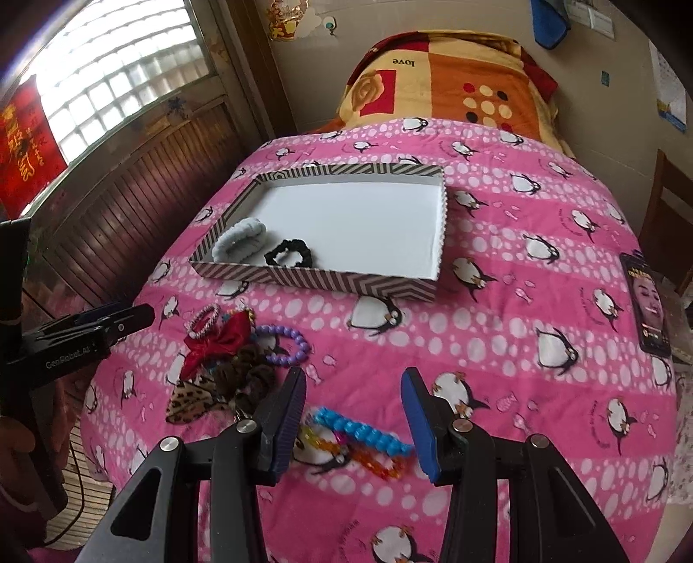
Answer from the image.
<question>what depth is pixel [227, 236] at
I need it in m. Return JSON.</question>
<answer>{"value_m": 0.318}</answer>
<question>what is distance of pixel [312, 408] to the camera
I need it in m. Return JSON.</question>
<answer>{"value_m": 0.222}</answer>
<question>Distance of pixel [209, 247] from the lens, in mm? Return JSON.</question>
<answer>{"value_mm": 359}</answer>
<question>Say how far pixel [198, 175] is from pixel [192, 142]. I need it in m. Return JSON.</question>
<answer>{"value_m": 0.097}</answer>
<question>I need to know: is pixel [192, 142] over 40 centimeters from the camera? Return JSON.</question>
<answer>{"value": true}</answer>
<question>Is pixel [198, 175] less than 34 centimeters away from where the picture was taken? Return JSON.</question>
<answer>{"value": false}</answer>
